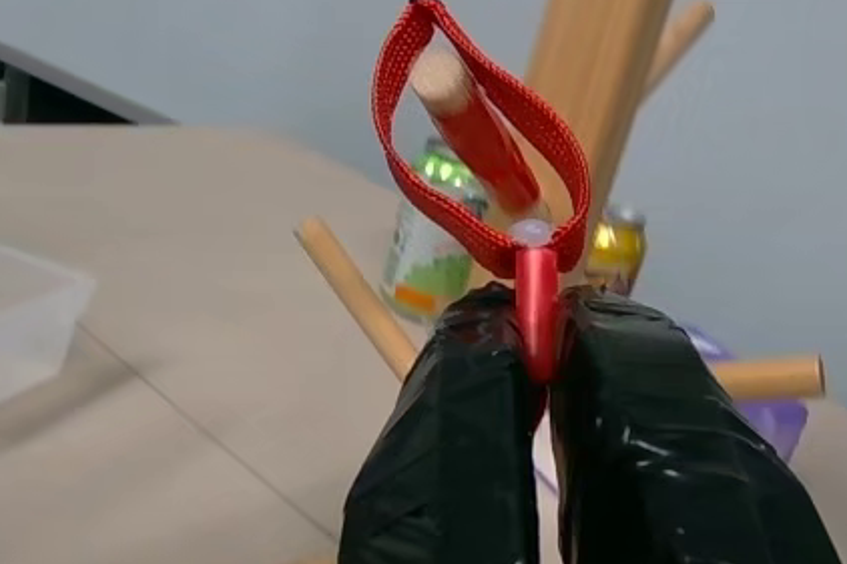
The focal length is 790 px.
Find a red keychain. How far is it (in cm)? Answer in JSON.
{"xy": [532, 267], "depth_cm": 9.3}
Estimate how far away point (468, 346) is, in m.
0.077
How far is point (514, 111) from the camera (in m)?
0.103
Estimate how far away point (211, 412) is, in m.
0.359
